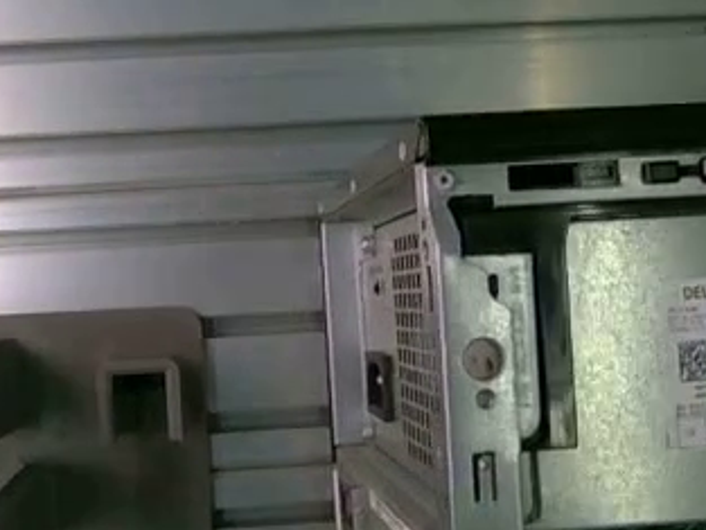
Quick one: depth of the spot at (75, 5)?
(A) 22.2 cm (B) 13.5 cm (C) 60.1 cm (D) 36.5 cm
D

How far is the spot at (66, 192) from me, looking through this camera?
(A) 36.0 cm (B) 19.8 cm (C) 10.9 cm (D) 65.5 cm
A

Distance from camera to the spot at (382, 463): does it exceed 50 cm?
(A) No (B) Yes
A

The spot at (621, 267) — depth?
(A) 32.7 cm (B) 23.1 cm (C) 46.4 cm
B

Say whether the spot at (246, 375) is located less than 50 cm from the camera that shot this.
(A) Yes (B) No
A

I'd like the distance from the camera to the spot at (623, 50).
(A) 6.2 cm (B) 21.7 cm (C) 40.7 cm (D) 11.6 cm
C

